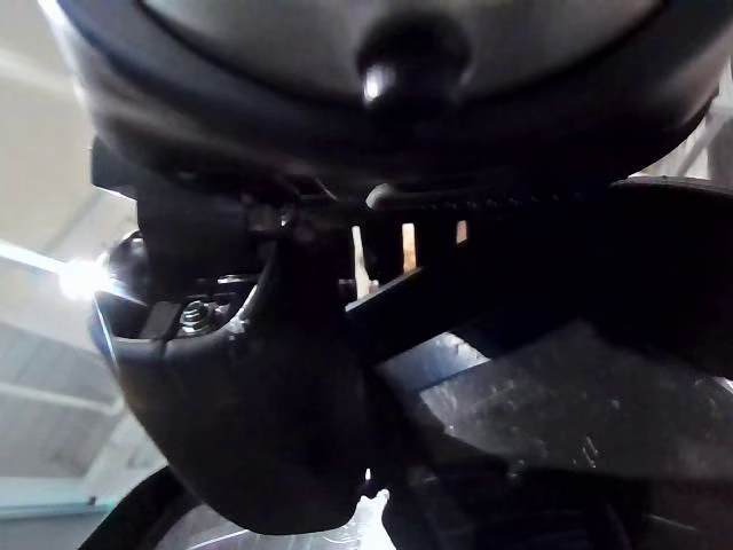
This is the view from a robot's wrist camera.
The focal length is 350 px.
| depth reading for the spot at 462,111 | 5.1 cm |
| spatial distance the spot at 138,400 to the spot at 165,260 | 2.6 cm |
| the spot at 165,260 depth (from camera) | 6.6 cm |
| the spot at 97,132 z-depth | 5.8 cm |
